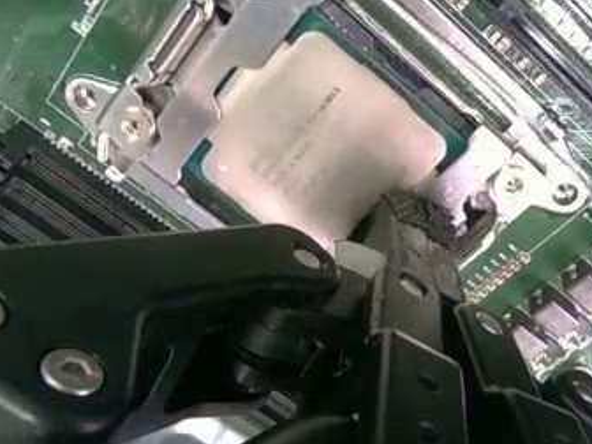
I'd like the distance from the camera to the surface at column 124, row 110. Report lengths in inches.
6.2 in

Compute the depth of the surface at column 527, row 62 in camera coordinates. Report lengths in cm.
13.9 cm

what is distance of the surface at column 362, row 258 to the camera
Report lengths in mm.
129 mm

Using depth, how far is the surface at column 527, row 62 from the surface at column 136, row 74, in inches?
3.2 in

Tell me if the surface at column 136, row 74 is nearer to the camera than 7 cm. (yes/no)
no

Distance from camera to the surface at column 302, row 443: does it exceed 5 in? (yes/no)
no

